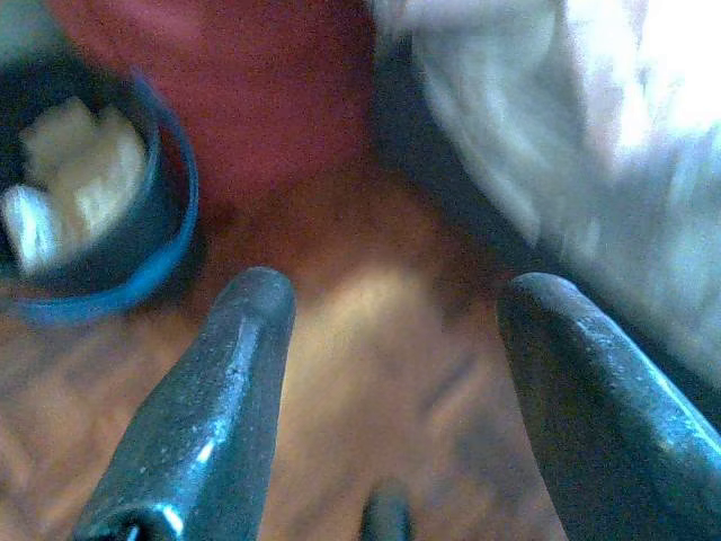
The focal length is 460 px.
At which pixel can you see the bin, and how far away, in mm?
[83, 192], 627 mm

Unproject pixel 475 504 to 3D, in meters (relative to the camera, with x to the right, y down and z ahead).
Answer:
(0.160, 0.332, 0.644)

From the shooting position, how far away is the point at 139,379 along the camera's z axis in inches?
27.95

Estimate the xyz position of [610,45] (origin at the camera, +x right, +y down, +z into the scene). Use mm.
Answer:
(212, -193, 387)

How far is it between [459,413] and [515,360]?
62.8 cm

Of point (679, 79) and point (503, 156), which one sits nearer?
point (679, 79)

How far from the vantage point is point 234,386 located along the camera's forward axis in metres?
0.062

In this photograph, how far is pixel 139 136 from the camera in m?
0.613

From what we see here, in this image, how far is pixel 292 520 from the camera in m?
0.642

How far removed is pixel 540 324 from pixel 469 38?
1.528 ft

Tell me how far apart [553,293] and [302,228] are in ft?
2.417

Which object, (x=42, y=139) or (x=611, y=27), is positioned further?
(x=42, y=139)

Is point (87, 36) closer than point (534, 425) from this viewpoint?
No

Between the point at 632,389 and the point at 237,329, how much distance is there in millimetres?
59

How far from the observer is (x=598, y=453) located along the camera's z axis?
0.065m

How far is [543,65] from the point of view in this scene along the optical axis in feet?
1.416

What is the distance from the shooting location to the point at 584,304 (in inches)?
3.25

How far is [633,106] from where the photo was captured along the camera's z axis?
384 millimetres
